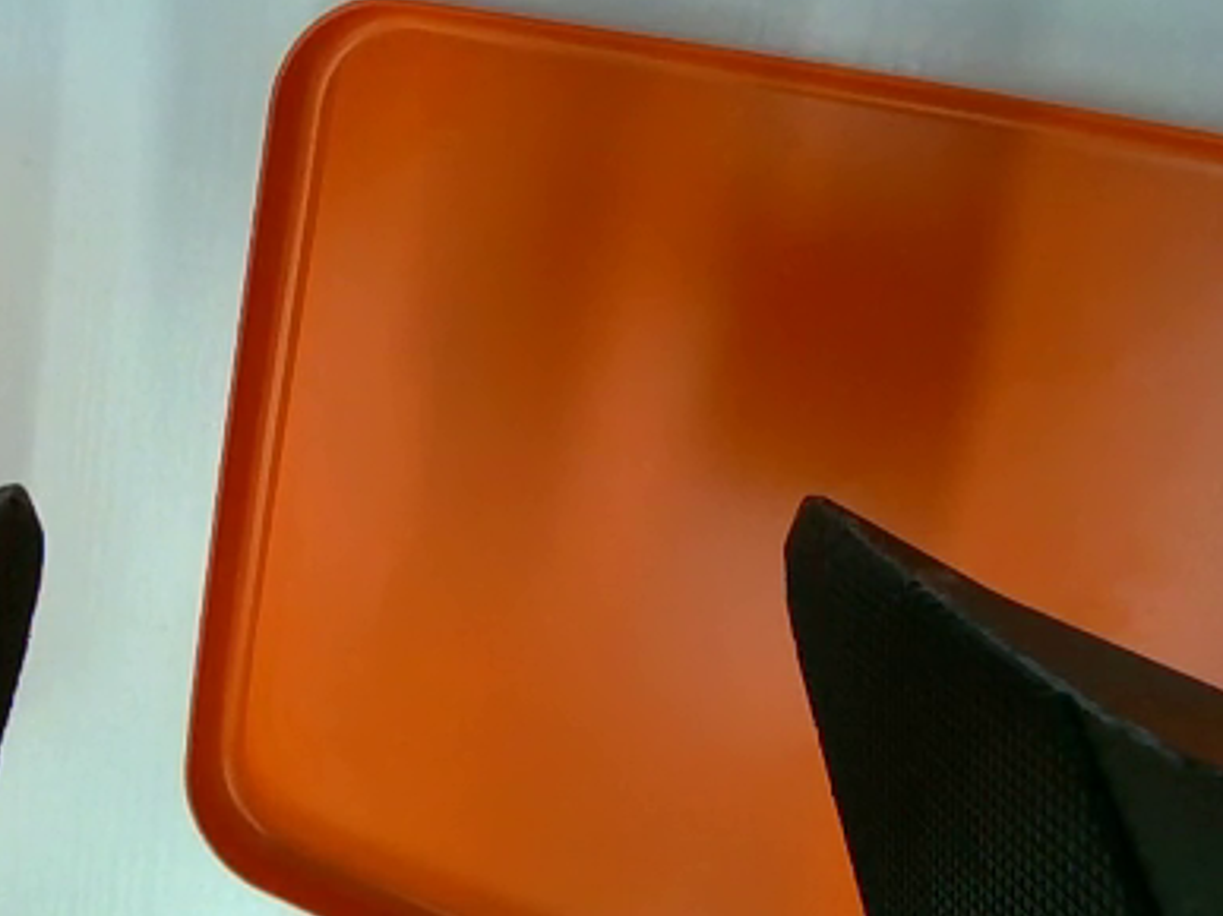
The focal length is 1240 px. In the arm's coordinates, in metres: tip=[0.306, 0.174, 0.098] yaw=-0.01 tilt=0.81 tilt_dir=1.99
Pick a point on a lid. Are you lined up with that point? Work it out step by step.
Lid: at (605, 298)
Going straight down, the gripper lands at: (598, 413)
Gap right in the picture ≈ 0.001 m
Gap up in the picture ≈ 0.021 m
Picture right, in the arm's axes = (cos(yaw), sin(yaw)) = (cos(-0.01), sin(-0.01)) = (1.000, -0.010)
Picture up, in the arm's axes = (-sin(yaw), cos(yaw)) = (0.010, 1.000)
Move = gap right * picture right + gap up * picture up = 0.001 * (1.000, -0.010) + 0.021 * (0.010, 1.000) = (0.001, 0.021) m
Goal = tip + move = (0.306, 0.174) + (0.001, 0.021) = (0.307, 0.195) m
Distance to move = sqrt(0.001^2 + 0.021^2) = 0.021 m
Lined up (within 0.02 m)? 0.021 >= 0.02, so no
